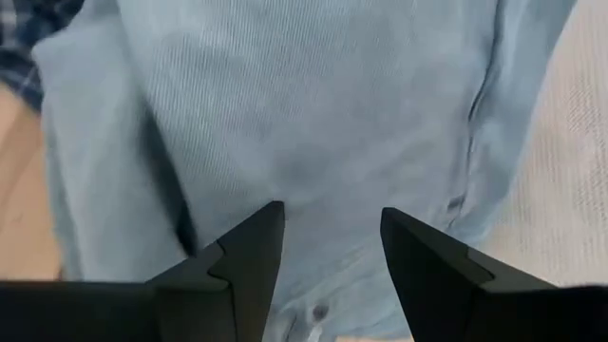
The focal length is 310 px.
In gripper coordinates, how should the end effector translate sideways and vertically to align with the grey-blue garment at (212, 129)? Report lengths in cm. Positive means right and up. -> [-4.1, 3.2]
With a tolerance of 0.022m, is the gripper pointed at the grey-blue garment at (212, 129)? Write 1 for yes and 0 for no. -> 0
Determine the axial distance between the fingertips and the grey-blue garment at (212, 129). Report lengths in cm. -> 0.7
